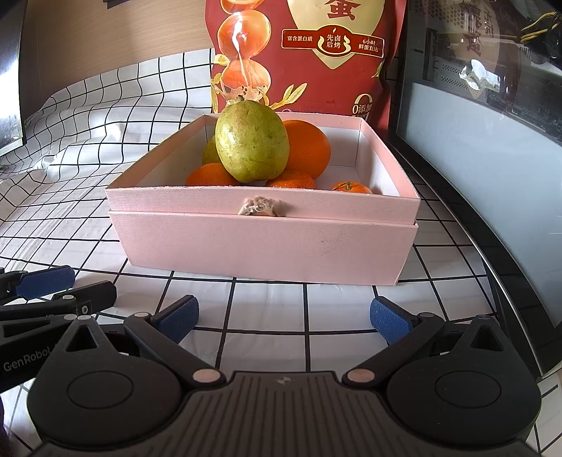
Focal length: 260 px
Input: how far between the spot at column 383, row 334 and the red bag at column 309, row 56
[centimetres] Round it. Use a full sentence.
Output: distance from the spot at column 383, row 334 to the red bag at column 309, row 56 is roughly 28 centimeters
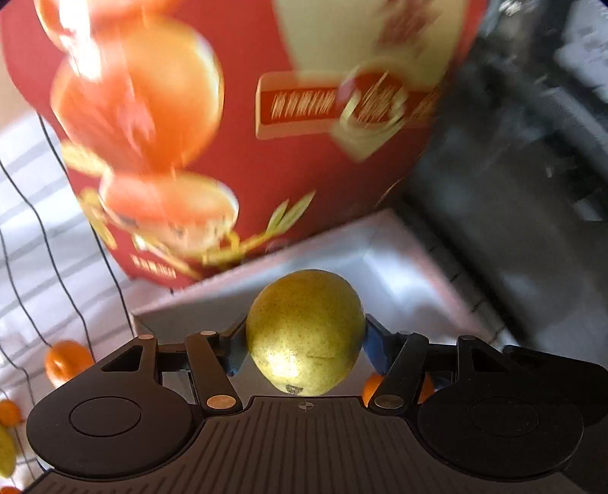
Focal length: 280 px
Input: how far between the tall red fruit carton at column 266, row 114 and the yellow-green pear at column 306, row 331
[centimetres] Round it. Use a full sentence.
Output: distance from the tall red fruit carton at column 266, row 114 to the yellow-green pear at column 306, row 331 is roughly 9 centimeters
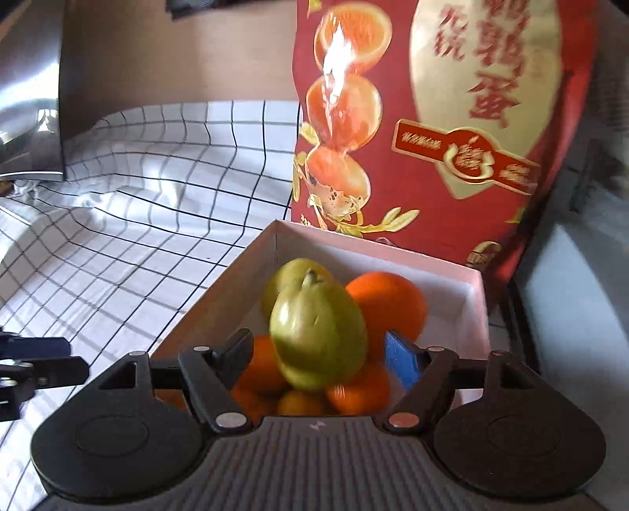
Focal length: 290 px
Input: how far between the oranges at column 387, row 305 and the green pear at column 319, row 334
[centimetres] Round it. Use a full sentence.
Output: distance from the oranges at column 387, row 305 to the green pear at column 319, row 334 is roughly 7 centimeters
